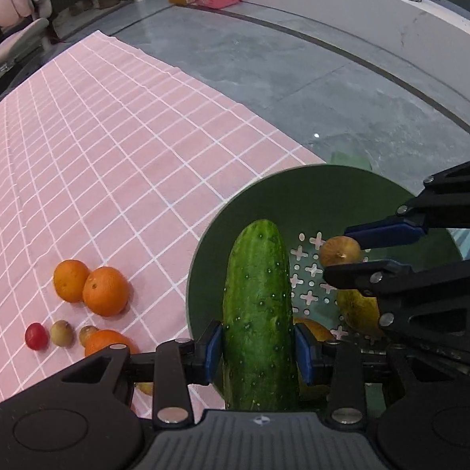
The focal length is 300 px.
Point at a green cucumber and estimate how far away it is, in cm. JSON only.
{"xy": [260, 367], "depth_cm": 12.7}
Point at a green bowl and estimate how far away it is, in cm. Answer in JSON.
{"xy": [311, 203], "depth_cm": 24.0}
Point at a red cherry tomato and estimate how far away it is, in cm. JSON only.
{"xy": [37, 338], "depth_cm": 24.1}
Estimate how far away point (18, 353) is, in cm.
25.2
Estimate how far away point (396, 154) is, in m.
0.807
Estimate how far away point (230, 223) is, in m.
0.209
